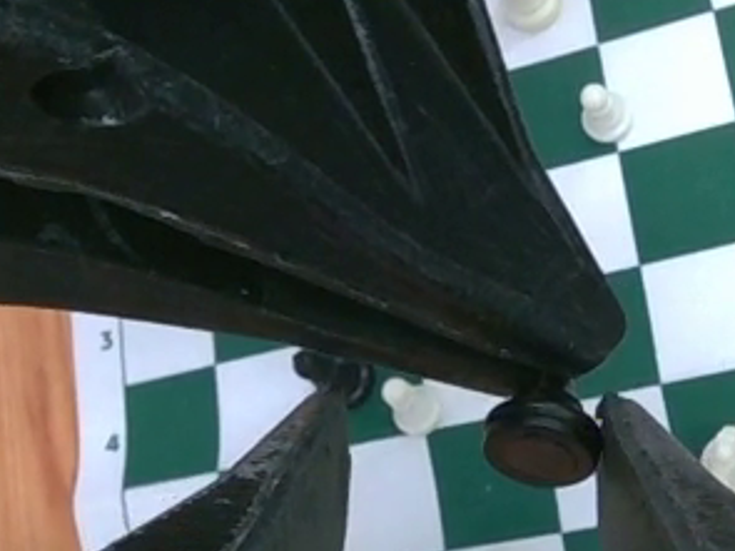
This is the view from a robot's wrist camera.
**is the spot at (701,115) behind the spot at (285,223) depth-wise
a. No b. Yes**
b

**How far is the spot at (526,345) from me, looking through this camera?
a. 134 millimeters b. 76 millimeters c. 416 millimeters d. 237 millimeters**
a

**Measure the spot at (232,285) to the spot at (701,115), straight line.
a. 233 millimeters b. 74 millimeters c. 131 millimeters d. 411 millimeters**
a

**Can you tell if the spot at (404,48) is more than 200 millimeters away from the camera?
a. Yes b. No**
b

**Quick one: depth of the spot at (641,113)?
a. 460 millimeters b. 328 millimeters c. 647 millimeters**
b

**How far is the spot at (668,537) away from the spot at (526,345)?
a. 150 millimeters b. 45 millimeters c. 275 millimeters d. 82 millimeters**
b

